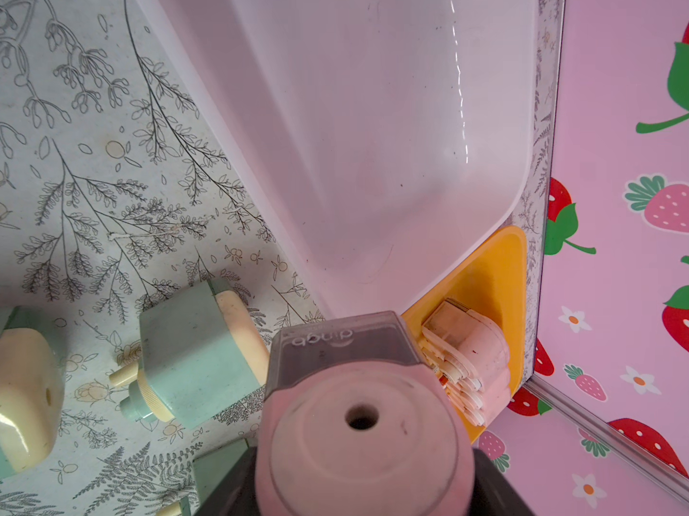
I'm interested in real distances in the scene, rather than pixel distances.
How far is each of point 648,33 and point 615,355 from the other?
49.9 centimetres

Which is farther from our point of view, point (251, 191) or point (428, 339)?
point (428, 339)

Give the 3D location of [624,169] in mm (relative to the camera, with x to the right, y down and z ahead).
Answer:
(383, -113, 416)

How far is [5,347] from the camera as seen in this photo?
170 mm

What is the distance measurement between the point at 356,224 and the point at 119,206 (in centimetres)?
18.3

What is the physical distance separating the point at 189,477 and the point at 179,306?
19.2 cm

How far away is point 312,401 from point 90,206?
205mm

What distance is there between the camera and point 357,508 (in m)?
0.061

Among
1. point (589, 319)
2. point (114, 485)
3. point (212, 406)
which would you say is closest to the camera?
point (212, 406)

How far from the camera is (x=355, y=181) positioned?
0.299 meters

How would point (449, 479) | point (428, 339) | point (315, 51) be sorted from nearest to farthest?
point (449, 479) < point (315, 51) < point (428, 339)

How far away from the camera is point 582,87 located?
16.30 inches

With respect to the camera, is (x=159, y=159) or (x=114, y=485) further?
(x=114, y=485)

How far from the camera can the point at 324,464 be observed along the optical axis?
67mm

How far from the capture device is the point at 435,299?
1.380ft

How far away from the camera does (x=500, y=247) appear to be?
0.386 meters

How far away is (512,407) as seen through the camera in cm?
80.5

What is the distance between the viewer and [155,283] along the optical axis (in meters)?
0.242

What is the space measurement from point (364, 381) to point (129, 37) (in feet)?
0.724

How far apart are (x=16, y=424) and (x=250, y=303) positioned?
15.3cm

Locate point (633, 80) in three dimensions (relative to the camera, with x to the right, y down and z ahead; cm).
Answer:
(34.6, -19.8, 36.9)

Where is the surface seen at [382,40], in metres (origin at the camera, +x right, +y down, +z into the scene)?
(0.032, -0.164, 0.267)
